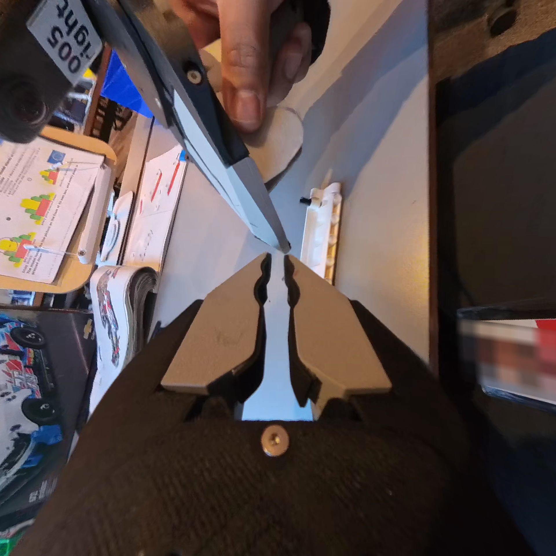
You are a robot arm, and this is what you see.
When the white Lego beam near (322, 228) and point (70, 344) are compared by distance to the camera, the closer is the white Lego beam near (322, 228).
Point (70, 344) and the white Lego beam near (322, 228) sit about 23.3 inches from each other.
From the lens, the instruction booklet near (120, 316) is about 13.8 inches away.
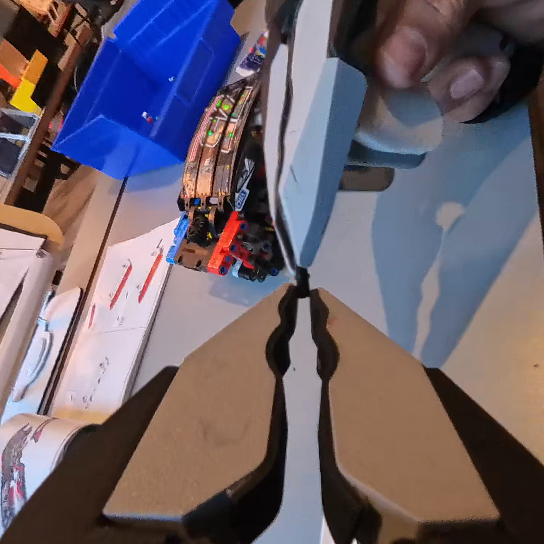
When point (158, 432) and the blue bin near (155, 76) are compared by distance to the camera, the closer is point (158, 432).
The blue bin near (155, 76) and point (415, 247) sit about 27.1 inches from each other.
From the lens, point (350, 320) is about 4.3 inches away.
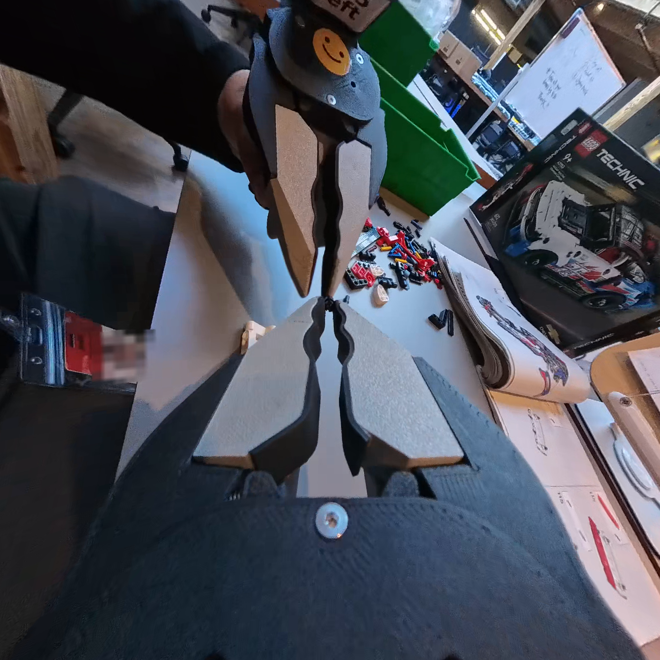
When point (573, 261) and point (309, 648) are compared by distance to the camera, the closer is point (309, 648).
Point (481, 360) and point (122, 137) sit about 60.8 inches from each other.
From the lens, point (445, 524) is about 1.9 inches away.
